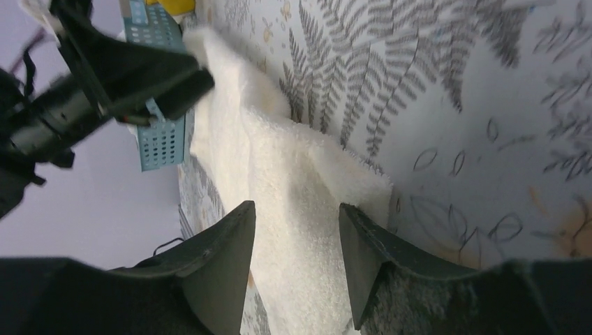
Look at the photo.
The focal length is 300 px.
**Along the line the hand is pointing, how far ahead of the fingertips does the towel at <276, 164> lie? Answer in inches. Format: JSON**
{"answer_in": 1.5}

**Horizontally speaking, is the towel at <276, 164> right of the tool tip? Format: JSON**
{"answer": false}

